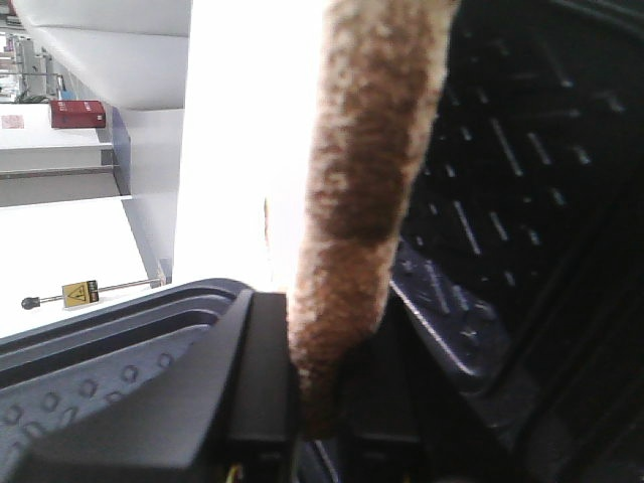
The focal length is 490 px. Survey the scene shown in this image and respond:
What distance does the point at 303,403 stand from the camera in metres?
0.092

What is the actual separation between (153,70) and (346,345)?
895 millimetres

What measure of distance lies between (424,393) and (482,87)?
8.3 cm

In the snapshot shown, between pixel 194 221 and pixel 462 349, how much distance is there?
18.11 inches

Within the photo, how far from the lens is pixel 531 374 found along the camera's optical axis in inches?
4.92

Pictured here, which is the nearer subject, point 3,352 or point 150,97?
point 3,352

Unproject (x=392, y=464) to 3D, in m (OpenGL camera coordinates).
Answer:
(0.010, -0.036, -0.073)

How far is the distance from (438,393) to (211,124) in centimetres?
43.2

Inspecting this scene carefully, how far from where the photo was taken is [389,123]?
62 mm

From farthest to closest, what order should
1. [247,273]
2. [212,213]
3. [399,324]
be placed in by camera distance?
[212,213] → [247,273] → [399,324]

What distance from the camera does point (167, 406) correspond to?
0.072 m

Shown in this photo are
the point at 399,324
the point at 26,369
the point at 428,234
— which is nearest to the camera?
the point at 399,324

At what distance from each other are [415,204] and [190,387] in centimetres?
10.0

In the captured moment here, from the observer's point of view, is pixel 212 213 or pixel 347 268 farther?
pixel 212 213

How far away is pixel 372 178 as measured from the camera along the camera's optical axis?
0.066 m

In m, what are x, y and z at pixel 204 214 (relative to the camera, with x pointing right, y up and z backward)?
(-0.126, 0.004, -0.528)

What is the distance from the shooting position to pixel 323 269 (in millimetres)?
75

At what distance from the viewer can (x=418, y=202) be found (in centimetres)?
15.6

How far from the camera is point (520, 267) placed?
12.5cm

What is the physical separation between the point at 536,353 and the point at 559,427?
0.018 meters

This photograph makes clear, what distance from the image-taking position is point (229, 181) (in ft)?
1.487

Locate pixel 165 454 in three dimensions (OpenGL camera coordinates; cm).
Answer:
(-1.9, -2.9, -6.1)

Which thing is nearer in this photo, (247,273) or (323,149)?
(323,149)
